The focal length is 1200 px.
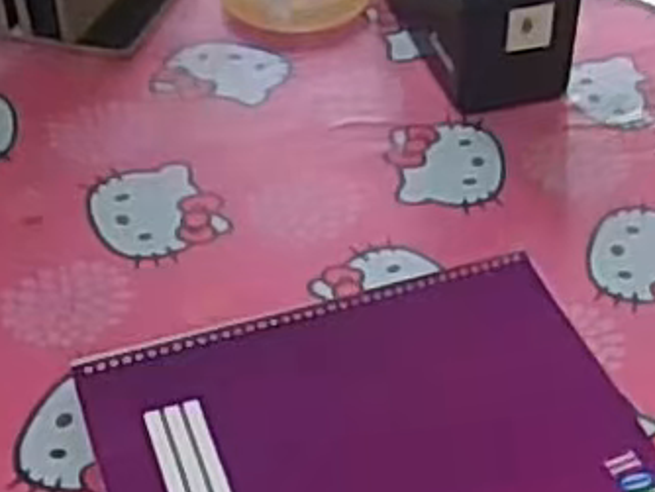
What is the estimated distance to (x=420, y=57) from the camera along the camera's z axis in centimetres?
83.4

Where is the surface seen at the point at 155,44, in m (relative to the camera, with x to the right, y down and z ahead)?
(-0.118, -0.140, 0.855)

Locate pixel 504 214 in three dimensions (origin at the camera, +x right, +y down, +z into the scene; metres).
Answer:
(0.106, -0.019, 0.713)

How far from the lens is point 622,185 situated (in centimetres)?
73.1

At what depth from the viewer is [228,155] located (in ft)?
2.478

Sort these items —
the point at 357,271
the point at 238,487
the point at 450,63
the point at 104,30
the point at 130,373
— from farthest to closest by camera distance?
the point at 104,30 > the point at 450,63 > the point at 357,271 > the point at 130,373 > the point at 238,487

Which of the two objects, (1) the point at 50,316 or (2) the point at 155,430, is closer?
(2) the point at 155,430

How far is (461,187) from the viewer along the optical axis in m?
0.731

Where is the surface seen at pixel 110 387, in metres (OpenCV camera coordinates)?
(-0.106, 0.070, 0.600)

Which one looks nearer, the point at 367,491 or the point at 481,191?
the point at 367,491

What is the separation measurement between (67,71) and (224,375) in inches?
12.28

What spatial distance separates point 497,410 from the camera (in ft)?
1.917

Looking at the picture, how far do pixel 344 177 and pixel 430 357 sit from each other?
0.554 ft

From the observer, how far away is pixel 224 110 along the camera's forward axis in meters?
0.787

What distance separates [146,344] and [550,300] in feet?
0.701

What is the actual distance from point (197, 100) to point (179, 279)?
0.544 feet

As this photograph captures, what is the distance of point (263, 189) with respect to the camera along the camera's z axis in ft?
2.402

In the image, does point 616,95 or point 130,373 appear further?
point 616,95

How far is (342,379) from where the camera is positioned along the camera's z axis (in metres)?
0.600

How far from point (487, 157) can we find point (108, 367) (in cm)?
27.6

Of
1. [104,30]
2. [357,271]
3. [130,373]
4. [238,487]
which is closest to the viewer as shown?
[238,487]

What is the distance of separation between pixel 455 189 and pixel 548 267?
0.284 ft

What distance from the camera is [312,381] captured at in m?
0.597
